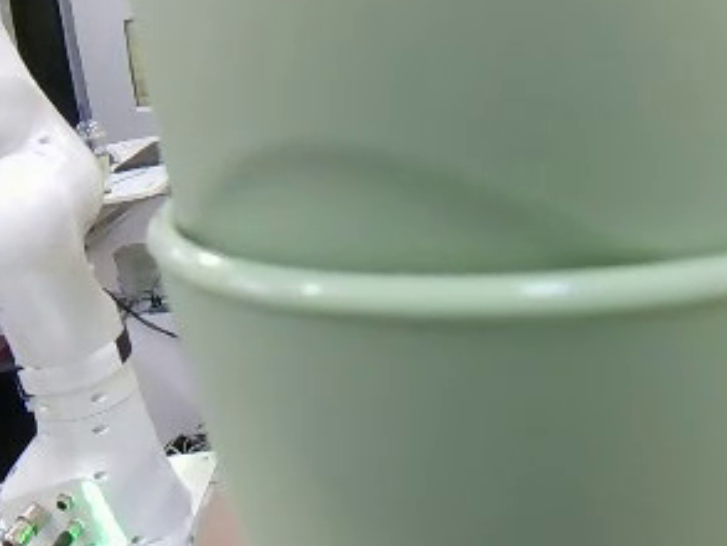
which of point column 209, row 477 and point column 688, row 353 does the camera see from farther away
A: point column 688, row 353
B: point column 209, row 477
B
If you measured from the camera, would point column 423, row 75 or point column 117, row 179 be closer?
A: point column 117, row 179
B: point column 423, row 75
B
Which one is more distant from the lens: point column 348, row 385 or point column 117, row 241?
A: point column 348, row 385
B: point column 117, row 241
B
